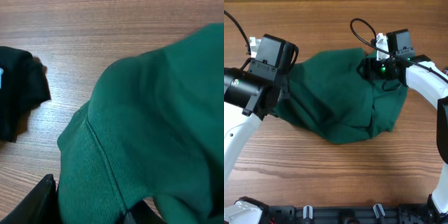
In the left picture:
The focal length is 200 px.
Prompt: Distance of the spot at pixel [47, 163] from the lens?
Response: Depth: 338 millimeters.

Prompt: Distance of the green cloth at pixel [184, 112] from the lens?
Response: Depth: 327 millimeters.

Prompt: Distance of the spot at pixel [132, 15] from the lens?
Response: Depth: 360 millimeters.

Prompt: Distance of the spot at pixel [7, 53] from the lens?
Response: Depth: 317 millimeters.

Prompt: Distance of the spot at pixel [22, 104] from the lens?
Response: Depth: 328 millimeters.

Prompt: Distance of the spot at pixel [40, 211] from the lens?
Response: Depth: 64 millimeters.

